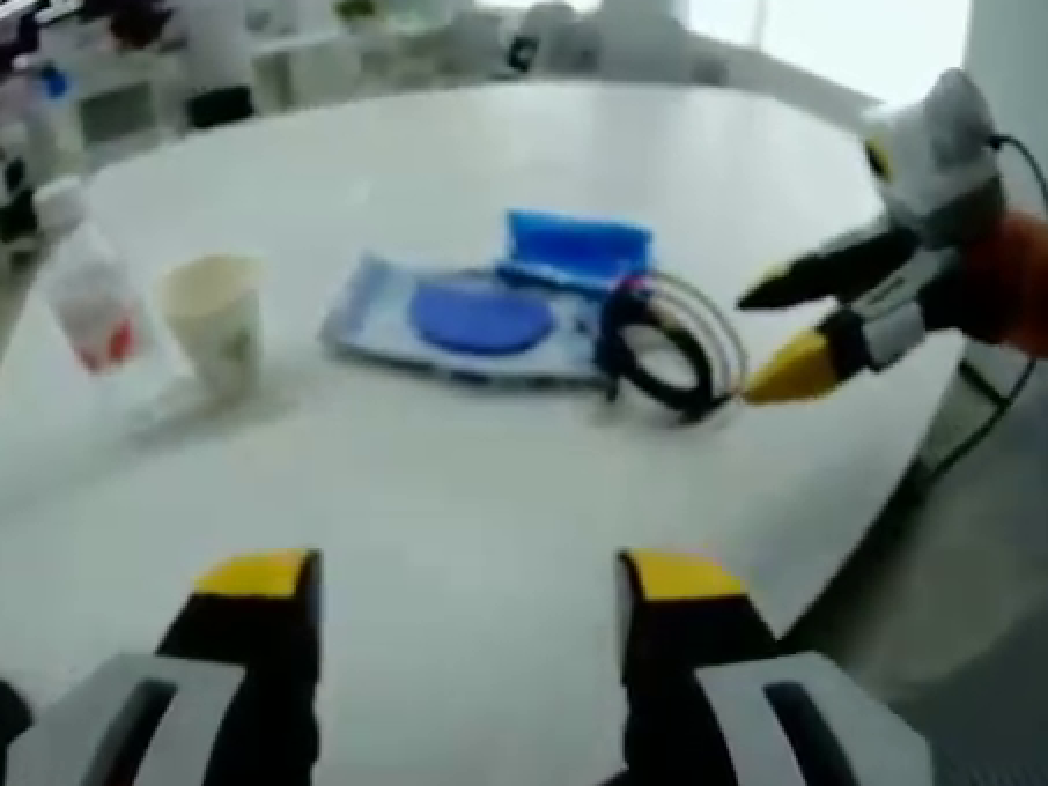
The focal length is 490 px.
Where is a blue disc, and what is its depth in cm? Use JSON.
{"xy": [461, 317], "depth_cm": 37.0}
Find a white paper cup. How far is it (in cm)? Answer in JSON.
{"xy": [209, 294], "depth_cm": 29.7}
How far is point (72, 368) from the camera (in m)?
0.336
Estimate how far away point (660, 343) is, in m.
0.369
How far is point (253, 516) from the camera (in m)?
0.250
